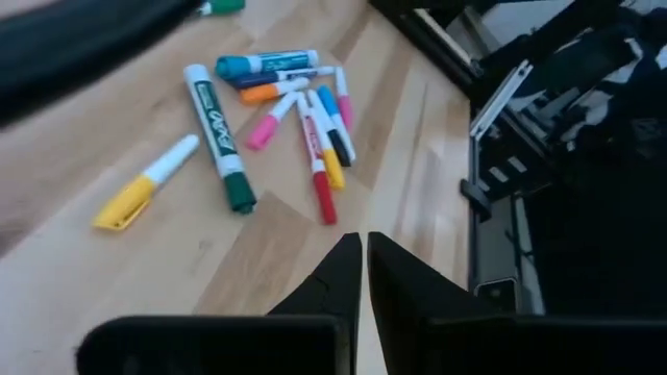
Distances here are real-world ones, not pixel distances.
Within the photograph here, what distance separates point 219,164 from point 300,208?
0.240 ft

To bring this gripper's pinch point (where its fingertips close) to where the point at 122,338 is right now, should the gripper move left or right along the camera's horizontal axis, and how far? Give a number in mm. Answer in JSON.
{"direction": "left", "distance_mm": 33}

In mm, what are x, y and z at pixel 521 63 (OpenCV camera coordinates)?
(310, -213, 557)

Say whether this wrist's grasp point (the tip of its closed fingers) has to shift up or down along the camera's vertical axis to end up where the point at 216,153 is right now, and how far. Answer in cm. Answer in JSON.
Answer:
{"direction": "up", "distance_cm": 4.5}

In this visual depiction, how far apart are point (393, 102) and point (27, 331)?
1.335 feet

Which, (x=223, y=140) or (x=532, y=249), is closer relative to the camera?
(x=223, y=140)

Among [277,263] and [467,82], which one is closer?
[277,263]

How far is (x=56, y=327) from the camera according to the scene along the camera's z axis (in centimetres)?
15.5

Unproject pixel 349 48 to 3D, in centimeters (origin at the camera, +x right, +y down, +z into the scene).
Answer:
(1.8, -18.8, 44.4)

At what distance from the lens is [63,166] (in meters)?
0.187

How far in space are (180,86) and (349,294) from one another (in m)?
0.249

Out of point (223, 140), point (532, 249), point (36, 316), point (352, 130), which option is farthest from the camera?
point (532, 249)

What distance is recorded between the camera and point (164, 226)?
204 millimetres

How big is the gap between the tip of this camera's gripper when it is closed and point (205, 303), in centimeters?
13.3

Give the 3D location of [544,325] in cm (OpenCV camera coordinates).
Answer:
(2.2, 1.4, 3.5)

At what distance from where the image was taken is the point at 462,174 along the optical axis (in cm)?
46.8

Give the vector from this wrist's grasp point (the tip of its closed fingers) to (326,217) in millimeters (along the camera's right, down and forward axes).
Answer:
(-17, 2, 166)

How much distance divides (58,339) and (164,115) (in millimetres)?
149

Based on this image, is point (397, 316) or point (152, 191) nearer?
point (397, 316)

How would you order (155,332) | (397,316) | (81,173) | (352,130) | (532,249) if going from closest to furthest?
(155,332) < (397,316) < (81,173) < (352,130) < (532,249)

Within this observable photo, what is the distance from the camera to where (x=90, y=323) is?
16.3 centimetres

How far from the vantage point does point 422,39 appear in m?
0.581

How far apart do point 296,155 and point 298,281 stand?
0.364 feet

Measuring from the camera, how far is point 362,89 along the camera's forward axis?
41.4 centimetres

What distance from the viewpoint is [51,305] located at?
0.157 meters

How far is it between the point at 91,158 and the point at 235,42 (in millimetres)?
179

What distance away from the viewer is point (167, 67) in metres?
0.259
